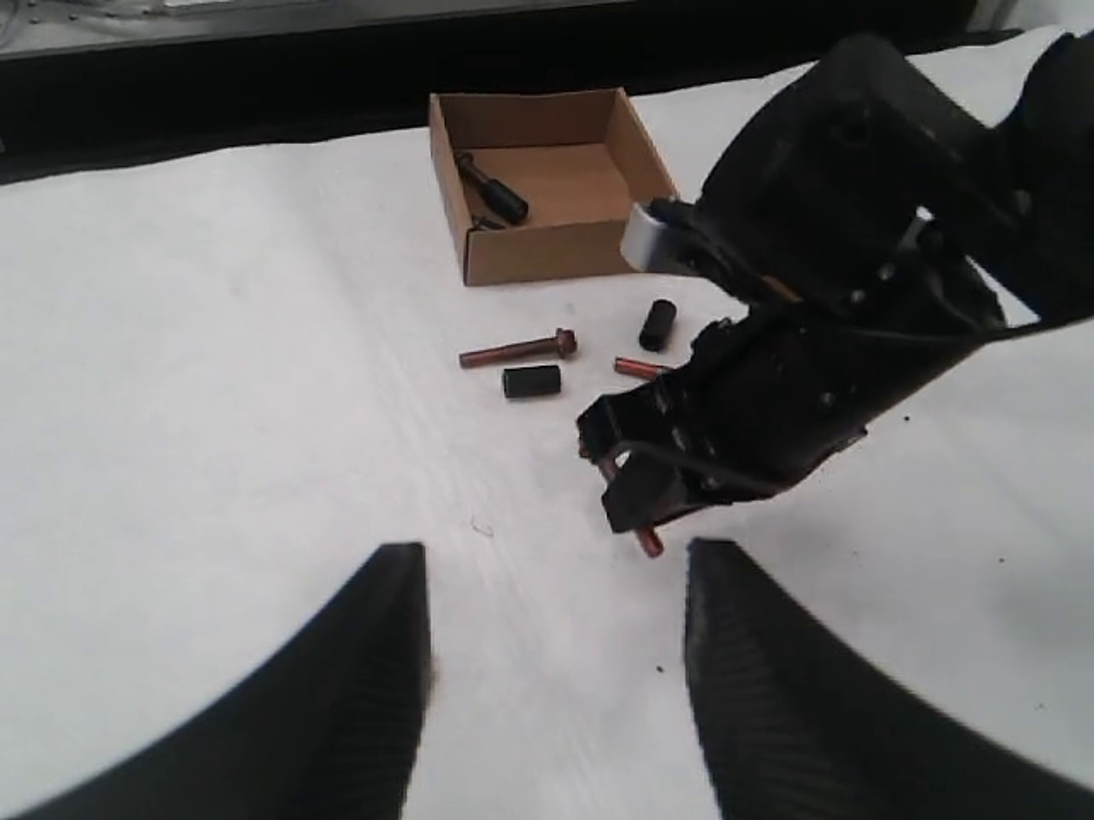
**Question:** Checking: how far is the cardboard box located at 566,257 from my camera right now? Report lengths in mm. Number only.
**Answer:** 557

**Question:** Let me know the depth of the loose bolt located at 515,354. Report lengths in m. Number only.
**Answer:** 0.515

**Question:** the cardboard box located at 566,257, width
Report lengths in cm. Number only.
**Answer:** 15.9

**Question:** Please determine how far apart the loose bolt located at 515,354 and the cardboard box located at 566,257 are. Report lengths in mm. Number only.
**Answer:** 84

